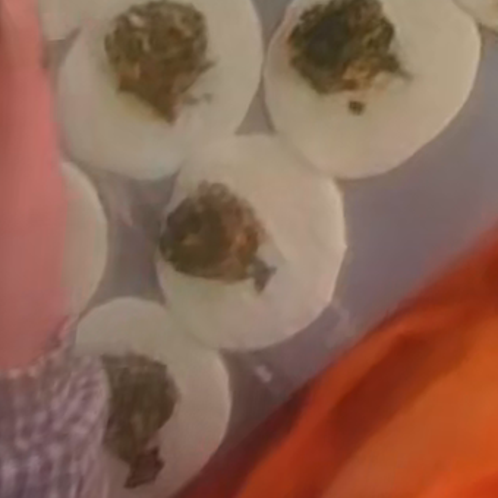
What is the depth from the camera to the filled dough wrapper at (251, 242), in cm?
48.4
